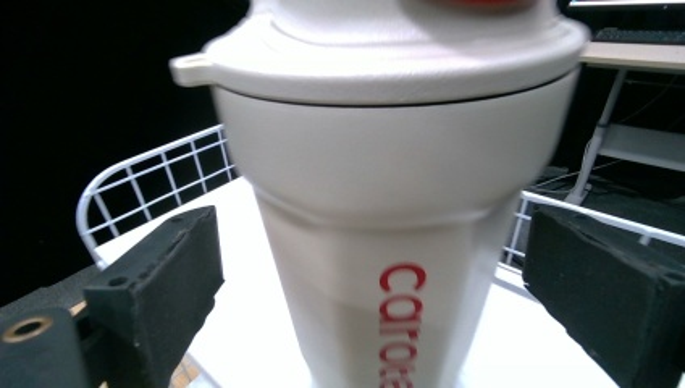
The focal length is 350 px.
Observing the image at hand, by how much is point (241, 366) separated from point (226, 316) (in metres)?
0.033

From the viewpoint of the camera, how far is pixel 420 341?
110 millimetres

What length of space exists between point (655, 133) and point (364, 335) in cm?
184.8

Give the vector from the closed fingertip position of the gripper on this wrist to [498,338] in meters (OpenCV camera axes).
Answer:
(0.071, 0.067, 0.066)

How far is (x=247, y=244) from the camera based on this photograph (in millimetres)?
241

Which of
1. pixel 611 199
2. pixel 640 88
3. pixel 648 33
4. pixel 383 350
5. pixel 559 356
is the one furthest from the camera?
pixel 611 199

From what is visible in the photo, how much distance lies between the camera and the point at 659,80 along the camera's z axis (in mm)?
1449

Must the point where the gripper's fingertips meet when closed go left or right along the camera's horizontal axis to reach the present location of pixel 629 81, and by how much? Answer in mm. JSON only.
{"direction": "right", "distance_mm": 1237}

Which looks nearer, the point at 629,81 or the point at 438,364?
the point at 438,364

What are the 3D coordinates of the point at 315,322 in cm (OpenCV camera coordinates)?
(-0.9, 4.2, 11.6)

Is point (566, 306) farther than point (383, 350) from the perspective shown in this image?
No

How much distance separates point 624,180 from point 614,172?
7.5 centimetres

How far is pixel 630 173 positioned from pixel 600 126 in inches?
28.38

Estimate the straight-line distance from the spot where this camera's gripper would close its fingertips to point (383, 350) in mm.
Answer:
43

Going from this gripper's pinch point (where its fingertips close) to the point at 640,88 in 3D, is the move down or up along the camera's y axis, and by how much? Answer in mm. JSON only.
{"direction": "up", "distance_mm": 462}

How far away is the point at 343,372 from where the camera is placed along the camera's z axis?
4.69 inches

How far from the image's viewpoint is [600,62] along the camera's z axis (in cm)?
111.7

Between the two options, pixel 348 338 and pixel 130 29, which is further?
pixel 130 29

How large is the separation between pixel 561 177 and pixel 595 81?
0.533 metres

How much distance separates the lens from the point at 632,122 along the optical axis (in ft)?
5.136

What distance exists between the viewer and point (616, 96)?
4.706 ft

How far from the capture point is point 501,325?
18.3 centimetres

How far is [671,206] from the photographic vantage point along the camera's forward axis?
5.871 feet

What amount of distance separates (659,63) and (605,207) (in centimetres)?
101.9

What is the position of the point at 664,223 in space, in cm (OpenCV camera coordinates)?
(155.7, 14.6, 168.2)

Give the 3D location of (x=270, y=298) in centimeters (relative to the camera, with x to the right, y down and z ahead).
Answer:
(-4.0, 5.9, 19.9)

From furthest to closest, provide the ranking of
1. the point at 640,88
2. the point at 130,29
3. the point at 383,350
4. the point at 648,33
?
the point at 640,88 > the point at 648,33 > the point at 130,29 > the point at 383,350
